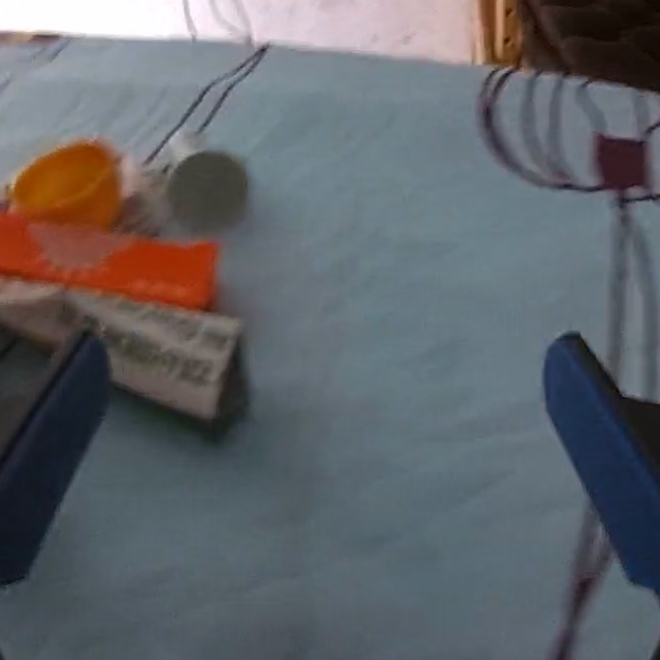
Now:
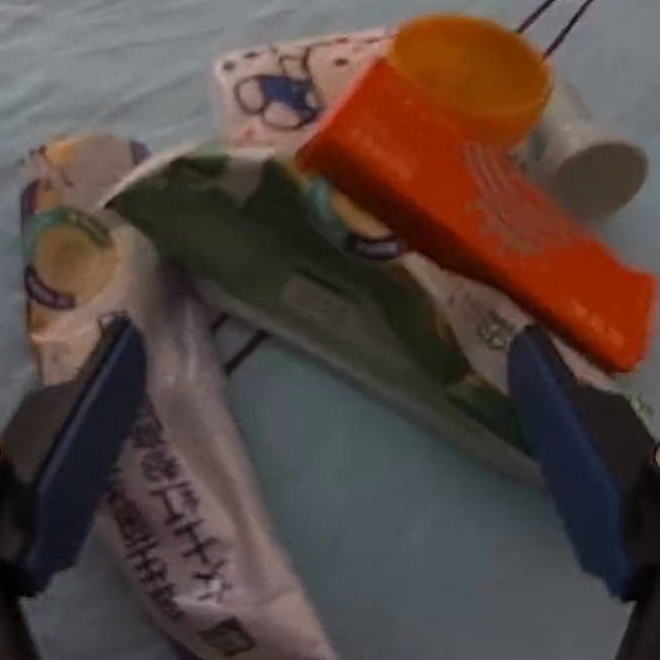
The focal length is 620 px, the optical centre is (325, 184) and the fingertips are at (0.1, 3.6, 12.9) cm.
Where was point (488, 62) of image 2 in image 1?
[76, 164]
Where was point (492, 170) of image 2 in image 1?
[61, 231]
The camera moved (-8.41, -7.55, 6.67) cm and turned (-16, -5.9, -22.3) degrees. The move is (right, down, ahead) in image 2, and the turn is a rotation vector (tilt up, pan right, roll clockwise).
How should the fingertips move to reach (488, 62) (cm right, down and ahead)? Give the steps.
Same point in image 1: (76, 164)
Lens distortion: too large to triangulate
Depth by eye ~ 14.8 cm
Right of the camera ~ 4.1 cm
Down from the camera ~ -3.0 cm
From the fingertips = (right, down, depth) - fingertips = (4.1, -3.0, 14.8) - (0.1, 3.6, 12.9) = (4.0, -6.6, 1.9) cm
If I closed now, would that point be between the fingertips? no
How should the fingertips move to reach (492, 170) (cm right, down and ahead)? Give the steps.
Same point in image 1: (61, 231)
Lens distortion: too large to triangulate
Depth by eye ~ 13.4 cm
Right of the camera = (x - centre x) * depth / focal length = (492 - 325) * 13.4 / 620 = 3.6 cm
Down from the camera = (y - centre y) * depth / focal length = (170 - 184) * 13.4 / 620 = -0.3 cm
From the fingertips = (right, down, depth) - fingertips = (3.6, -0.3, 13.4) - (0.1, 3.6, 12.9) = (3.5, -3.9, 0.5) cm
If I closed now, would that point be between the fingertips? no
